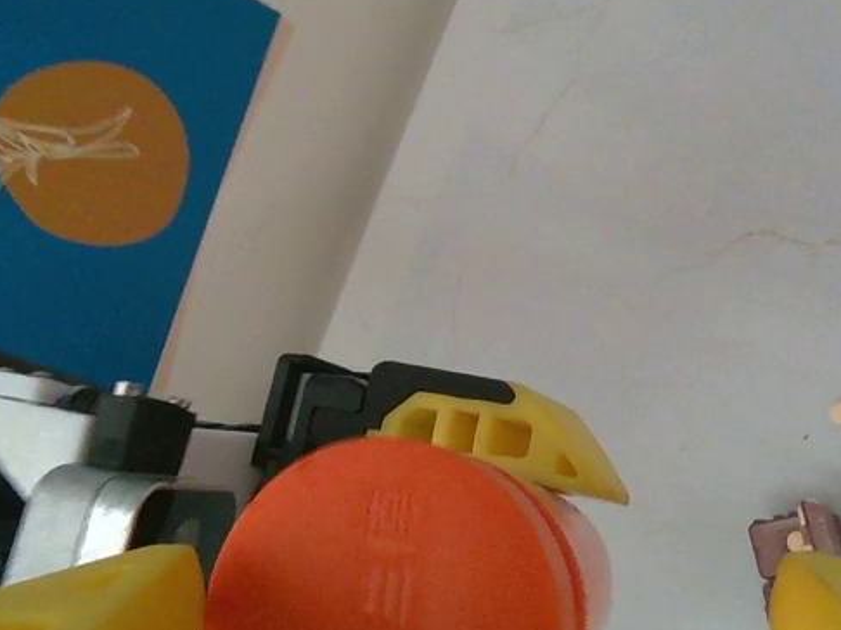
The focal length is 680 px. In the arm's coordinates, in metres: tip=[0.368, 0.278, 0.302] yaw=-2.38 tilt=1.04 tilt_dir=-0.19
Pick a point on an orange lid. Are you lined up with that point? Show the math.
Orange lid: pixel (391, 610)
Spot straight below the gripper: (489, 580)
Error right in the image ~ -0.005 m
Error up in the image ~ -0.004 m
Image right, in the arm's axes = (cos(yaw), sin(yaw)) = (cos(-2.38), sin(-2.38)) = (-0.724, -0.690)
Image up, in the arm's axes = (-sin(yaw), cos(yaw)) = (0.690, -0.724)
Move = error right * image right + error up * image up = -0.005 * (-0.724, -0.690) + (-0.004) * (0.690, -0.724) = (0.001, 0.006) m
Goal = tip + move = (0.368, 0.278) + (0.001, 0.006) = (0.369, 0.284) m
Distance to move = sqrt(0.001**2 + 0.006**2) = 0.006 m
Lined up (within 0.02 m)? 0.006 < 0.02, so yes
